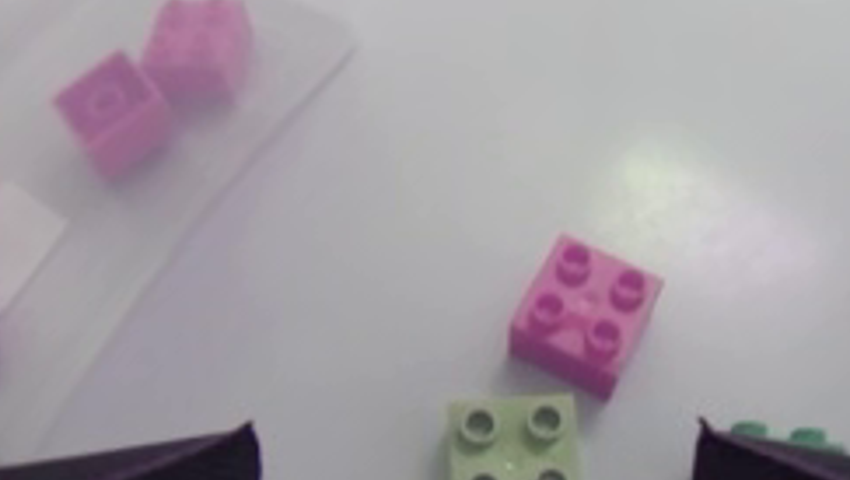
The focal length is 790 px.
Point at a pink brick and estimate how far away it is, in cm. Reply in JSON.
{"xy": [582, 317], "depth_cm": 20.5}
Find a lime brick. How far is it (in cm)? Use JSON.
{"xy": [515, 460], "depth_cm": 18.7}
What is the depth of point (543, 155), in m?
0.254
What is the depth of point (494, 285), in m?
0.231
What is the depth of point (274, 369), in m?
0.219
